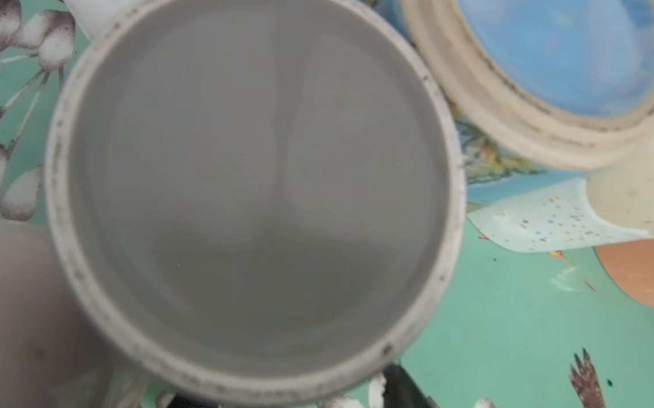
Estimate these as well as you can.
Query: checking depth order, the green tray @ (647,349) or the spot at (84,64) nearer the camera? Reply in plain English.
Result: The spot at (84,64) is closest.
Query: What's the z-distance of the spot at (0,202) from the camera? Round it. Reply in plain English.
Result: Maybe 15 cm.
Query: quick check: the spot at (500,160) or the spot at (24,136) closer to cam? Reply in plain English.
Result: Closer: the spot at (500,160)
Query: Tell me the distance from the camera to the spot at (55,18). Round it. Reply in plain English.
Result: The depth is 16 cm.
Query: What's the depth to the spot at (365,358)? Round it. Reply in plain English.
Result: Maybe 7 cm.
